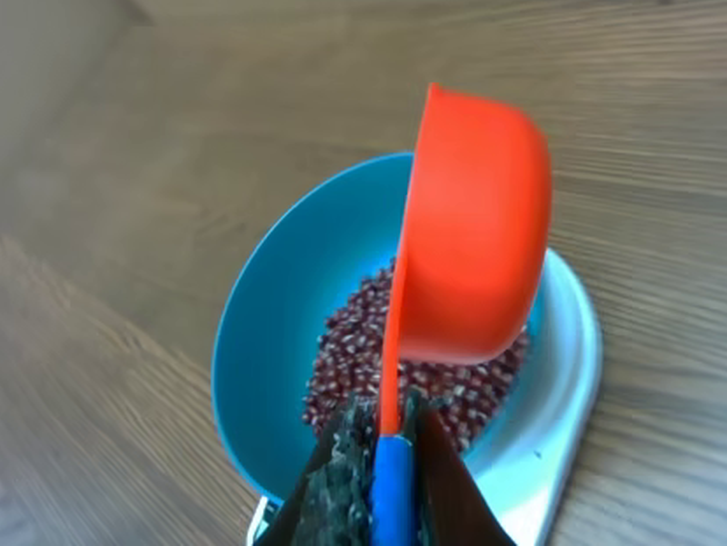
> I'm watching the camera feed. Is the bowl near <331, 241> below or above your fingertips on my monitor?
Above
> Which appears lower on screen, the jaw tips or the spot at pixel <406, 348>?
The jaw tips
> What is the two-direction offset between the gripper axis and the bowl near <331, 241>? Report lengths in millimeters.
42mm to the left, then 69mm down
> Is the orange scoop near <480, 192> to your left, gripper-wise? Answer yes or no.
No
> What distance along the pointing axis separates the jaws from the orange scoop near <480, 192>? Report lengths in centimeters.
2.8cm
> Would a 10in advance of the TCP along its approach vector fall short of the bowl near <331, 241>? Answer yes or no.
No
